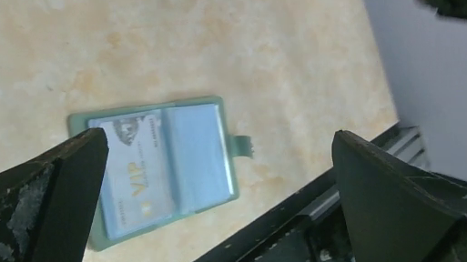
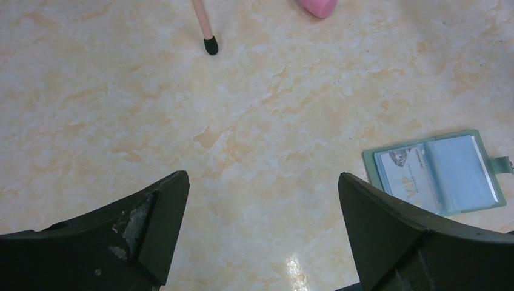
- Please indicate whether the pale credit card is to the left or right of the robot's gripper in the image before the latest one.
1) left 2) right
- 1)
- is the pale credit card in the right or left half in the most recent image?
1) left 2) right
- 2)
